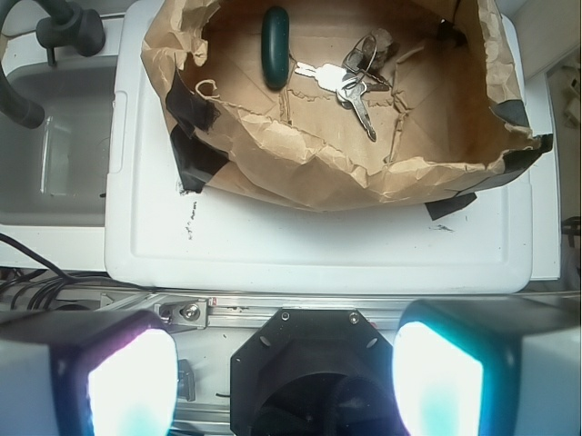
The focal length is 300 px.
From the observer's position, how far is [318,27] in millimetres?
307

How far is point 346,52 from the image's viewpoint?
1.001ft

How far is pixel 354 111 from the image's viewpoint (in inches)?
11.81

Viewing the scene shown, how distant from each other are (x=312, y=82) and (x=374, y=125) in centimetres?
7.7

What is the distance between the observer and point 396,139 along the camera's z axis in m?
0.296

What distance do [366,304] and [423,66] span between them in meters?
0.252

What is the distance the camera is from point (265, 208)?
30.9 cm

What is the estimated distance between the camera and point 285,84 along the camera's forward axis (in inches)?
11.77

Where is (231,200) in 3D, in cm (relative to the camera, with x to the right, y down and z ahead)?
(-4.6, -2.3, 31.0)

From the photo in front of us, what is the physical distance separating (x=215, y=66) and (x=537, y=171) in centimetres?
37.1

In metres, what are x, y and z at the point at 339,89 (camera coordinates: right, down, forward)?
(0.064, -0.135, 0.299)

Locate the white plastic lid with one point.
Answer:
[318,246]

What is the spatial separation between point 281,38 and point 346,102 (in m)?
0.090

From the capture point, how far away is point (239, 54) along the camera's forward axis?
0.306m

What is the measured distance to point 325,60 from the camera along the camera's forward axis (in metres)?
0.305
